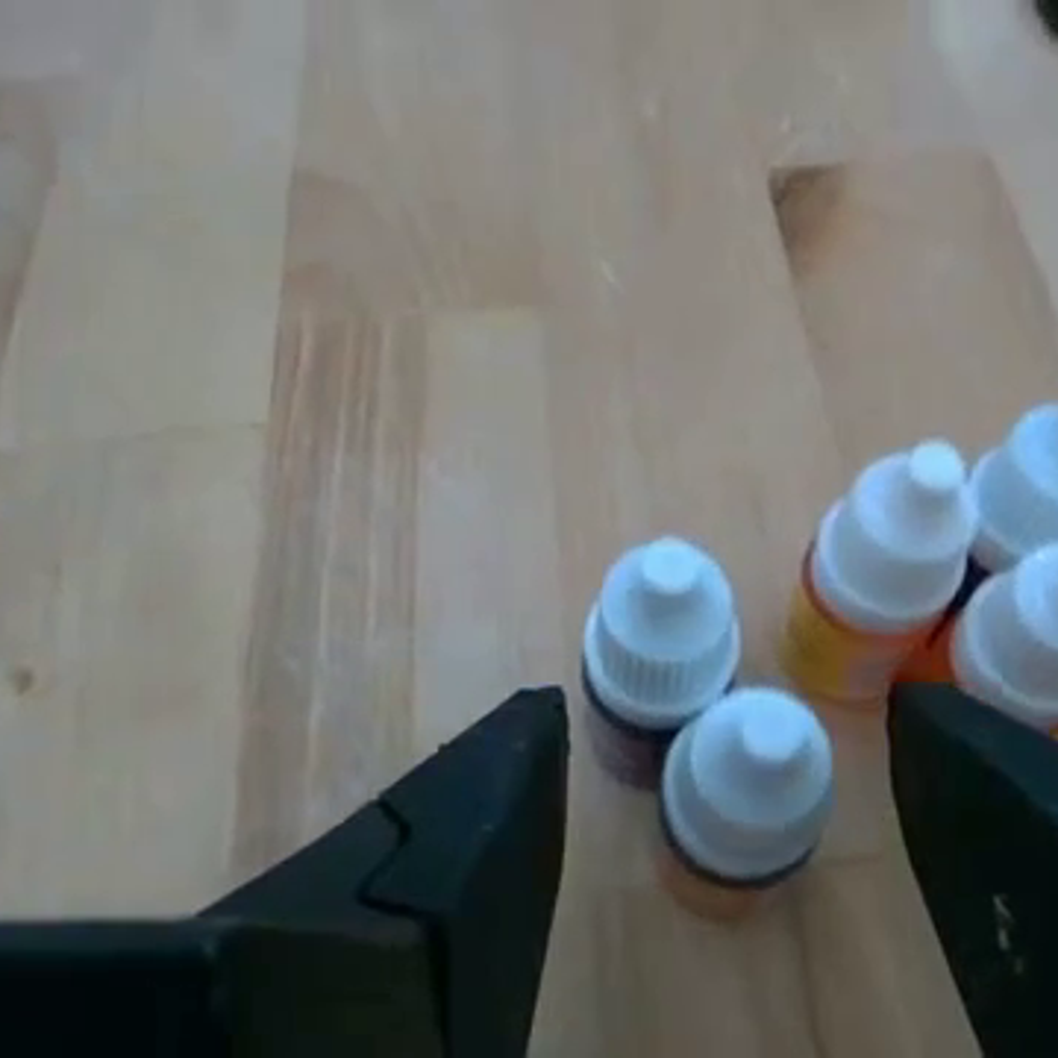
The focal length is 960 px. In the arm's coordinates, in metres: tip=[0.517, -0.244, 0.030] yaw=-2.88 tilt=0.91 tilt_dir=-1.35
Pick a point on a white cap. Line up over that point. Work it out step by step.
White cap: pixel (747, 792)
Going straight down, the gripper lands at: (721, 705)
Error right in the picture ≈ 0.000 m
Error up in the picture ≈ -0.015 m
Picture right, in the arm's axes = (cos(yaw), sin(yaw)) = (cos(-2.88), sin(-2.88)) = (-0.966, -0.259)
Picture up, in the arm's axes = (-sin(yaw), cos(yaw)) = (0.259, -0.966)
Move = error right × picture right + error up × picture up = 0.000 × (-0.966, -0.259) + (-0.015) × (0.259, -0.966) = (-0.004, 0.014) m
Target = tip + move = (0.517, -0.244) + (-0.004, 0.014) = (0.513, -0.230) m
Distance to move = √((-0.004)² + 0.014²) = 0.015 m
Already lined up (within 0.02 m)? 0.015 < 0.02, so yes
